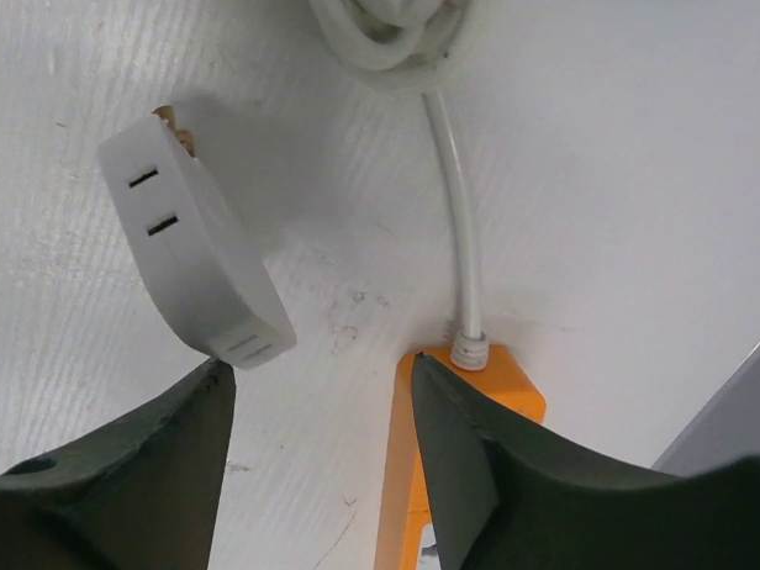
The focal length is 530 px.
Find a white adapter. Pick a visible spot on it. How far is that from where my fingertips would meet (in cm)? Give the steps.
Where the fingertips would meet: at (320, 357), depth ≈ 14.9 cm
White adapter: at (202, 270), depth ≈ 10.7 cm
Ahead = object depth - fingertip depth = 10.7 - 14.9 = -4.2 cm
Right of the fingertips ≈ -2.4 cm
Down from the fingertips ≈ -2.2 cm
Straight-line distance = √(ahead² + right² + down²) = √((-4.2)² + (-2.4)² + (-2.2)²) = 5.3 cm
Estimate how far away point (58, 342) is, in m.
0.187
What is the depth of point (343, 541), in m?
0.255
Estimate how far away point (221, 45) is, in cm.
15.1
